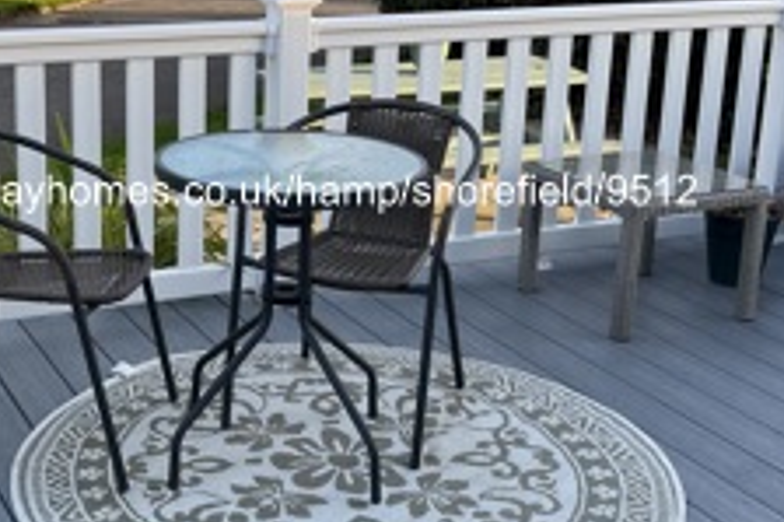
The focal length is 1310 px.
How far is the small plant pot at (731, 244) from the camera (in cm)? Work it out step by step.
Edges: (733, 209), (733, 289)
True size: about 26.9 cm
Apparent size = 289 - 209 = 80 px
Depth = focal length * true size / apparent size = 1310 * 26.9 / 80 = 440.5 cm
